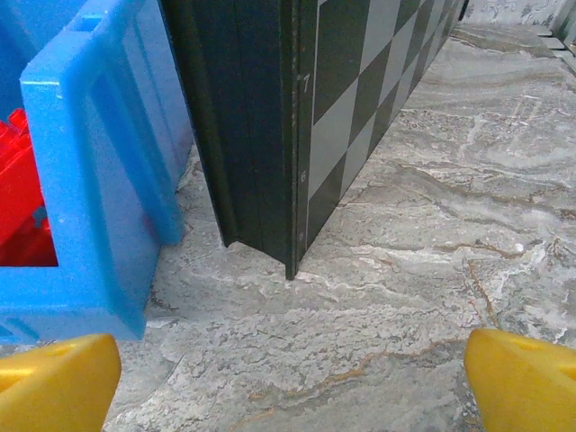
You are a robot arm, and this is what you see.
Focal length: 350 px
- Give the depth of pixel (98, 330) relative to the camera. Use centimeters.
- 13.0 cm.
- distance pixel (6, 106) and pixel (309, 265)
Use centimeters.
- 25.2 cm.
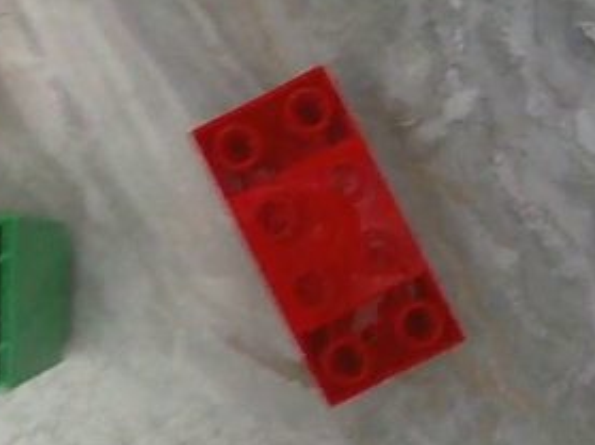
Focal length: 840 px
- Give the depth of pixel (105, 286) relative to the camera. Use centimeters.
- 18.8 cm.
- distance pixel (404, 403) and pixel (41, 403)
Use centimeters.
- 8.2 cm.
